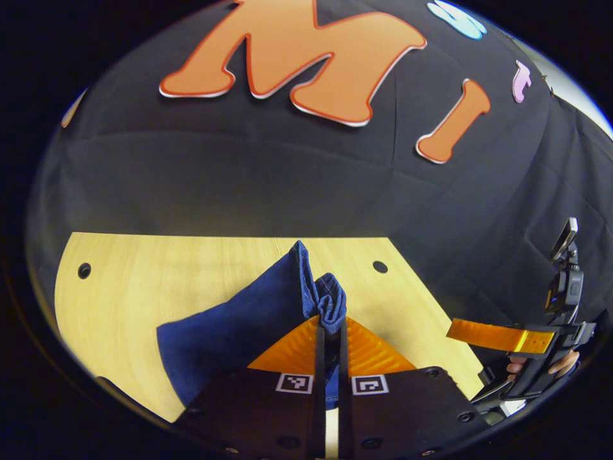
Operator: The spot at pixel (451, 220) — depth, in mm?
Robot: ~596 mm
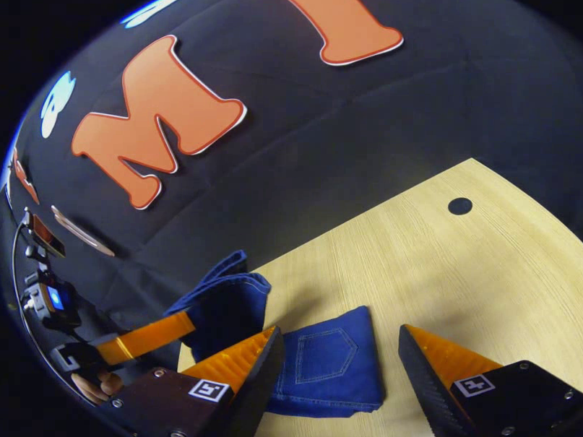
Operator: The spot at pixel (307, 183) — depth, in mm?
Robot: ~459 mm
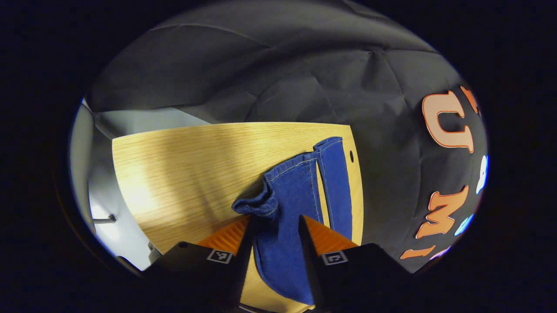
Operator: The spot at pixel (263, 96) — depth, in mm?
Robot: ~686 mm
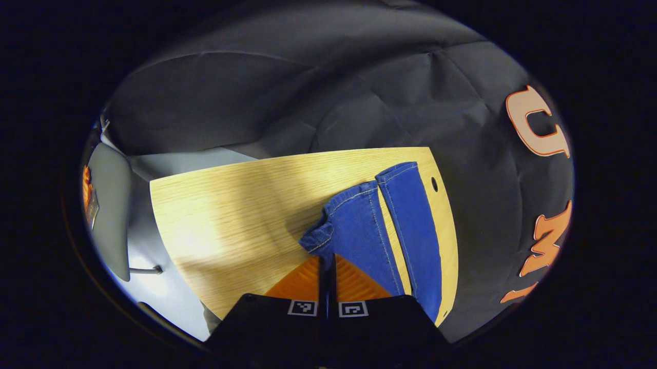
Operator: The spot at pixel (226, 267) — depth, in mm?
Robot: ~102 mm
